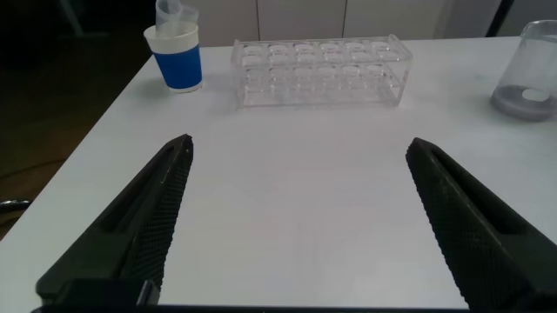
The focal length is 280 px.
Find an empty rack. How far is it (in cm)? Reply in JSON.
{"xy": [319, 71], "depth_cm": 38.3}
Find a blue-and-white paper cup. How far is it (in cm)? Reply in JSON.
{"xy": [178, 56], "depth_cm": 40.9}
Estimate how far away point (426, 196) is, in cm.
10.4
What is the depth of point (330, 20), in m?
1.29
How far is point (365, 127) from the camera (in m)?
0.37
